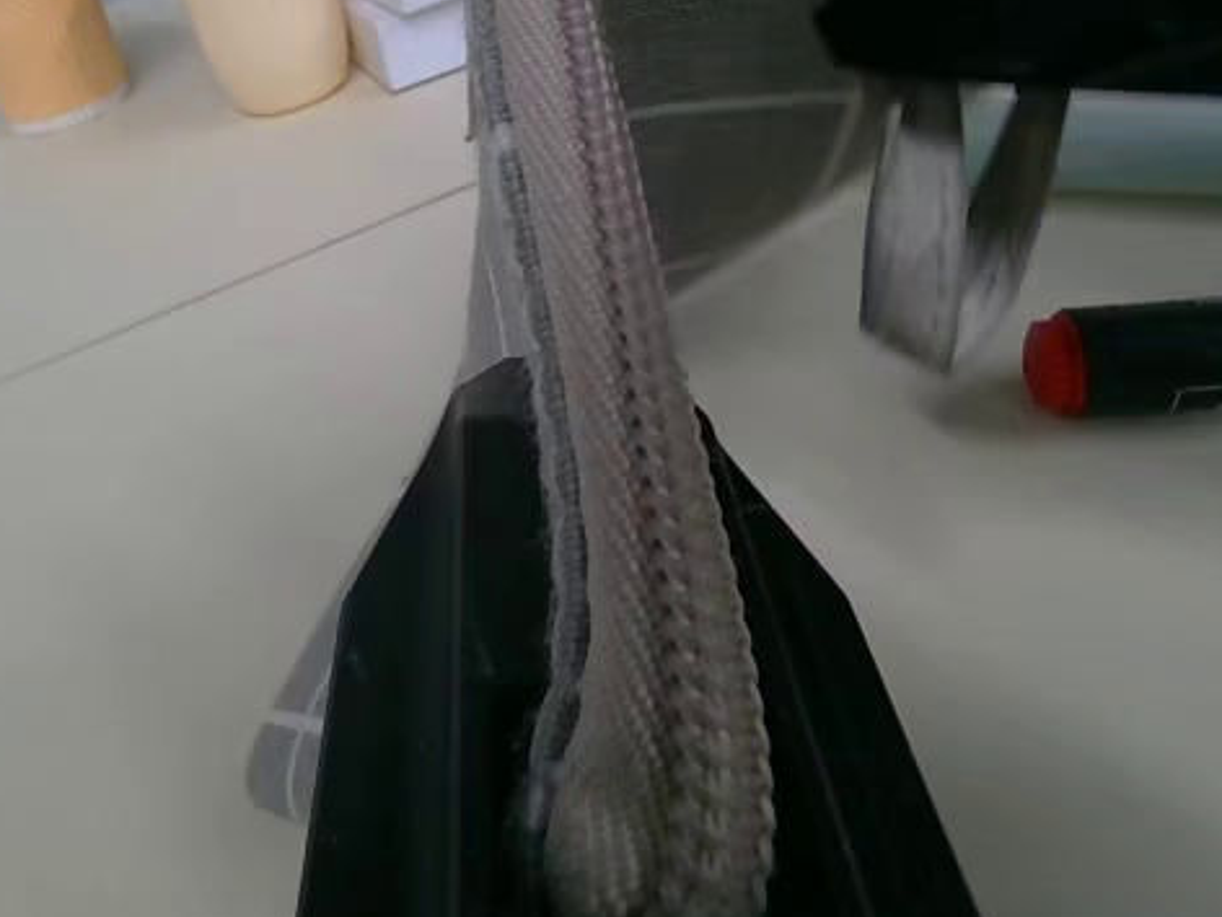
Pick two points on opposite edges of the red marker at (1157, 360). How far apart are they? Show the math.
Physical size ≈ 1.8 cm
Edge pixels: (1153, 304), (1161, 413)
Size in pixels = √((1161 - 1153)² + (413 - 304)²) = 109 px
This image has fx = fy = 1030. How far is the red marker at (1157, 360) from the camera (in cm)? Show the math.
Distance from the camera = focal length × physical size / size in pixels = 1030 × 1.8 / 109 = 17.0 cm
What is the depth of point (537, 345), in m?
0.064
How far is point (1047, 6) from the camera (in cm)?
9.5
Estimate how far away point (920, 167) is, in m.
0.116
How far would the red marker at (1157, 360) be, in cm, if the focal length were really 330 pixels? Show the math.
Distance from the camera = focal length × physical size / size in pixels = 330 × 1.8 / 109 = 5.4 cm
